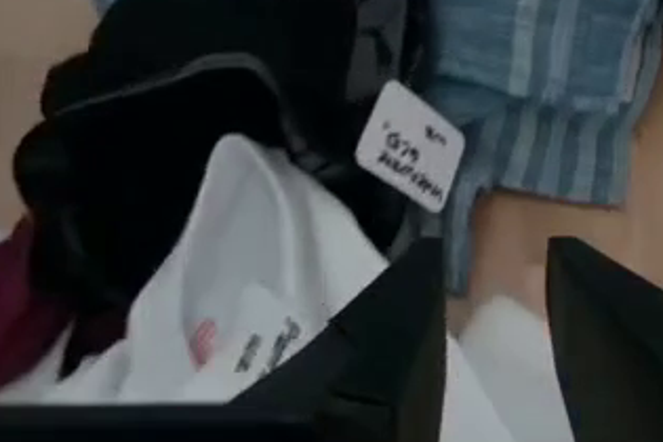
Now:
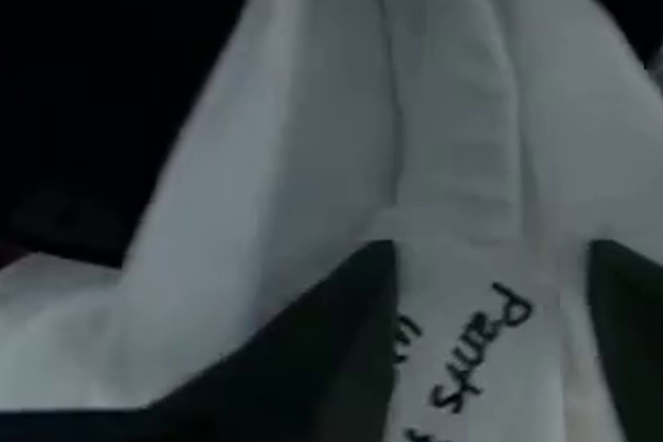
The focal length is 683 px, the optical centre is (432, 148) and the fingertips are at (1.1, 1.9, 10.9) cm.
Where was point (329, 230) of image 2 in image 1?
[226, 296]
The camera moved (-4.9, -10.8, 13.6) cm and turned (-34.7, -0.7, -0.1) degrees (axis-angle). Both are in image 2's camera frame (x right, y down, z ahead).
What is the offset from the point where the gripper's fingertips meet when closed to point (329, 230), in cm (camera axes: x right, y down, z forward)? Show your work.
In image 1: (226, 296)
Lens distortion: small
Corrected for the turn = (226, 296) rotated by (34.7, 0.7, 0.1) degrees = (224, -135)
Disparity in y = -135 - 230 = -365 px
Pixels from centre = -135 - 148 = -283 px
Depth = (focal length * move down - pixels from centre * move ahead) / disparity = (683 * (-10.8) - (-283) * 13.6) / (-365) = (-7376.4 - (-3848.8)) / (-365) = -3527.6 / (-365) = 9.7 cm
Right of the camera = (x - centre x) * depth / focal length = (329 - 432) * 9.7 / 683 = -1.5 cm
Down from the camera = (y - centre y) * depth / focal length = (230 - 148) * 9.7 / 683 = 1.2 cm
Offset = (right, down, depth) - fingertips = (-1.5, 1.2, 9.7) - (1.1, 1.9, 10.9) = (-2.6, -0.7, -1.2) cm
Would the fingertips close on that exact spot? maybe
